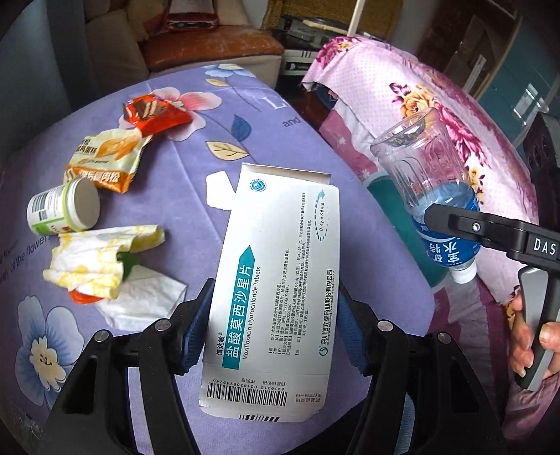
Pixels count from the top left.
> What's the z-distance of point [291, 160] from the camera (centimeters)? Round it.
I'd say 26 centimeters.
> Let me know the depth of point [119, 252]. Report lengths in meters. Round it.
0.13 meters from the camera.
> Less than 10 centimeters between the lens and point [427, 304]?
No
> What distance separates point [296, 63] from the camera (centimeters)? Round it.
About 111 centimeters from the camera.
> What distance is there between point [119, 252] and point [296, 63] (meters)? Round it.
They're about 1.47 meters apart.
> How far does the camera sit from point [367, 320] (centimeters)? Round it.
Point [367, 320] sits about 8 centimeters away.
